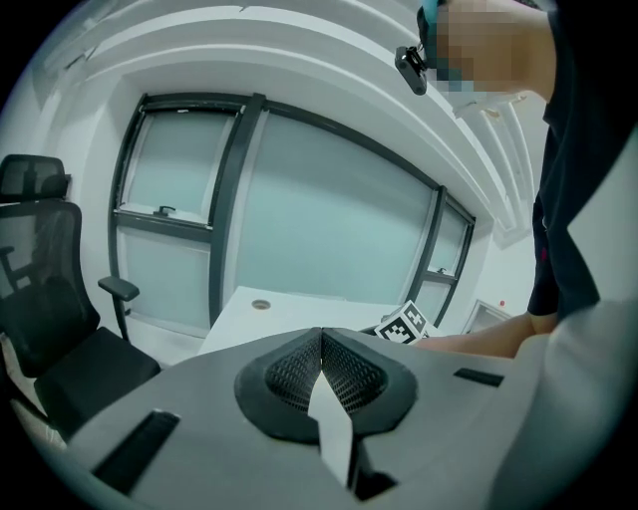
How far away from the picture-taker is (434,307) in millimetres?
1700

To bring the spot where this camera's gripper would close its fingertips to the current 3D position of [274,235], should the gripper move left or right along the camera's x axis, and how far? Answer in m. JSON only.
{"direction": "left", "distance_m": 0.310}

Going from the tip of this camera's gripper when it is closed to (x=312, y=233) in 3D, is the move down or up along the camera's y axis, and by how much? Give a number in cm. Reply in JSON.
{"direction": "up", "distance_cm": 19.4}

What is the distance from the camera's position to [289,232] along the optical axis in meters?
0.97

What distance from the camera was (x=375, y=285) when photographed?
4.225ft

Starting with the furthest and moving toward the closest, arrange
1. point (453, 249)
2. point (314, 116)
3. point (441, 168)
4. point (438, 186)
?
point (453, 249), point (438, 186), point (441, 168), point (314, 116)

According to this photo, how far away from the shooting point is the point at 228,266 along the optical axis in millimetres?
901

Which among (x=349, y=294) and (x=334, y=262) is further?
(x=349, y=294)

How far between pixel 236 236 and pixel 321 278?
25.89 inches

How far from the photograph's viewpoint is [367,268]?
1213 millimetres

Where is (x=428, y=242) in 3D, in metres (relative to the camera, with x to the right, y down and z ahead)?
(1.048, -0.114, 1.290)

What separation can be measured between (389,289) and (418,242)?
541mm

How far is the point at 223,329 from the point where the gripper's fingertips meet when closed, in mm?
377

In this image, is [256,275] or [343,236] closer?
[256,275]

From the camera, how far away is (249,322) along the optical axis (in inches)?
15.64

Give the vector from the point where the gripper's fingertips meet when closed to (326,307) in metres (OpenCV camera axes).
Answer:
(0.015, 0.172, 0.505)

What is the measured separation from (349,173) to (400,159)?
1.557 ft

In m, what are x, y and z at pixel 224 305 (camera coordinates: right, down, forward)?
(-0.693, 0.369, 0.945)

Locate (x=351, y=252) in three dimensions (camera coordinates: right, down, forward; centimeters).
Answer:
(23.2, -1.3, 113.4)

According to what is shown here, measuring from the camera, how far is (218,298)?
83.7 centimetres

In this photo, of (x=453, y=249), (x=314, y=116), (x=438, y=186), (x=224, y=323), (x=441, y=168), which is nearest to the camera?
(x=224, y=323)

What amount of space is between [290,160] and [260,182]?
0.775 ft

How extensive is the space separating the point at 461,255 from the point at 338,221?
1.84 metres

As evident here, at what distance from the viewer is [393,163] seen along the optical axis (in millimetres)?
1047

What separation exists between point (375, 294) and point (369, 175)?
1014mm

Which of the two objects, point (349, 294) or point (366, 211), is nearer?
point (366, 211)

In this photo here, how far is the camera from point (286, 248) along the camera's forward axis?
3.254 ft
